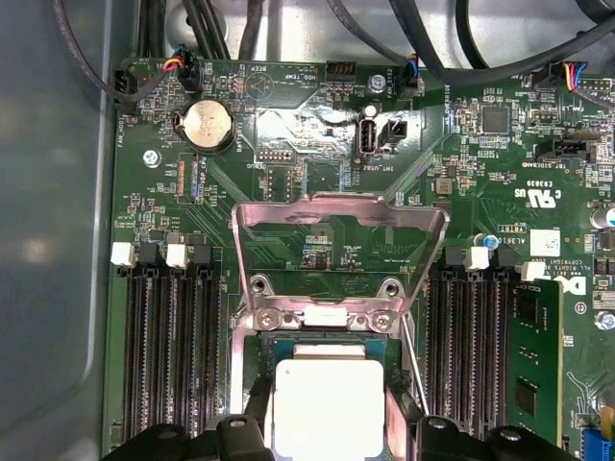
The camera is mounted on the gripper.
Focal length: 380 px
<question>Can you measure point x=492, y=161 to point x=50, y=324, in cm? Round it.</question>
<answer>About 18 cm.</answer>
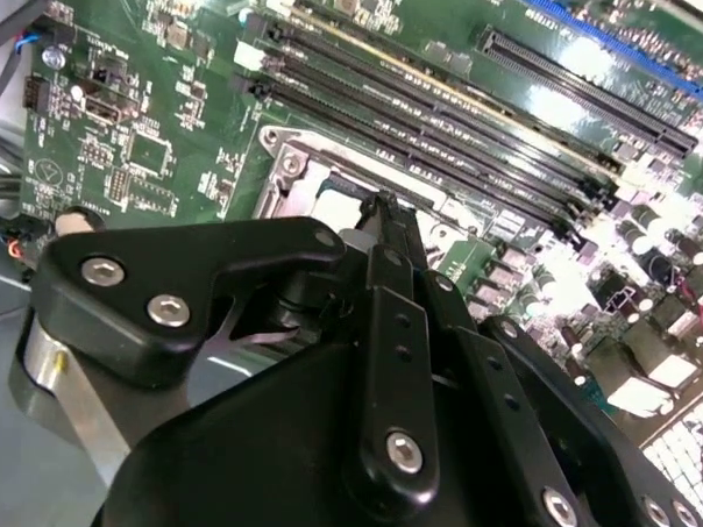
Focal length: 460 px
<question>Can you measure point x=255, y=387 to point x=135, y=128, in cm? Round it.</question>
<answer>About 16 cm.</answer>
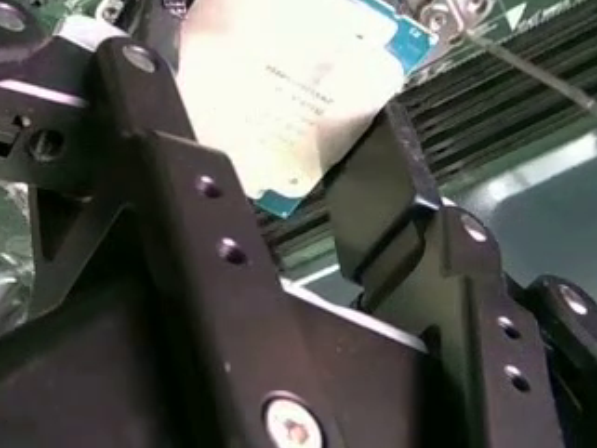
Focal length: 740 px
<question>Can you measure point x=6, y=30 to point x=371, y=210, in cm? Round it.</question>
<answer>About 8 cm.</answer>
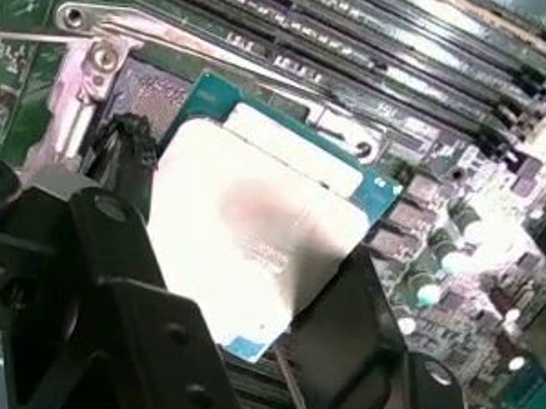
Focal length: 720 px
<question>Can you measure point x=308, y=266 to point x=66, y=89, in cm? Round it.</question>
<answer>About 9 cm.</answer>
